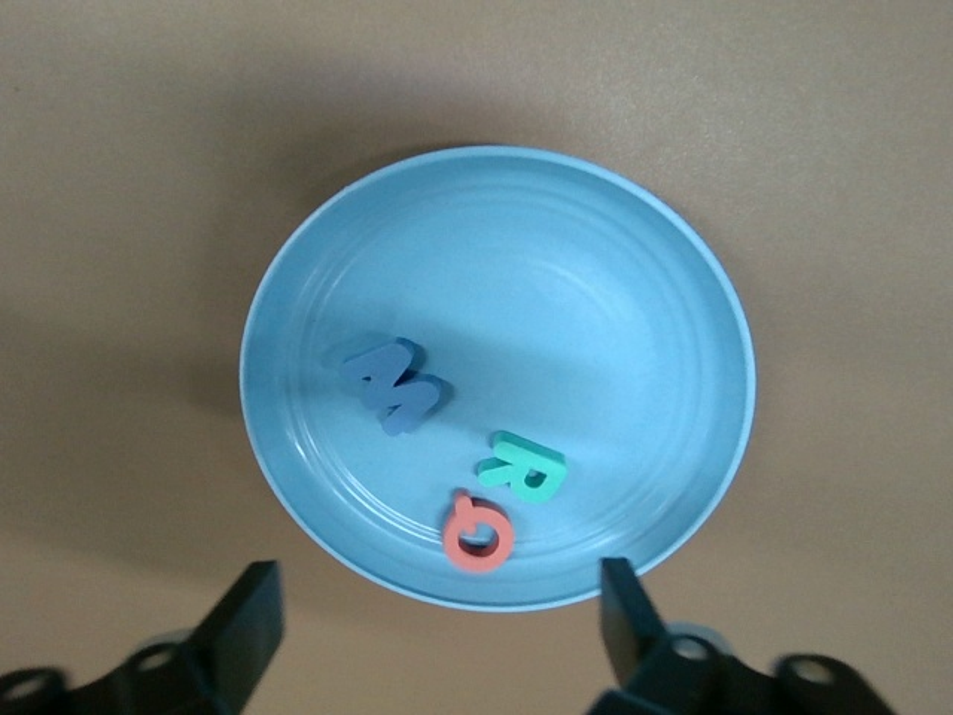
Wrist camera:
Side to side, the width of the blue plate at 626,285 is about 192mm.
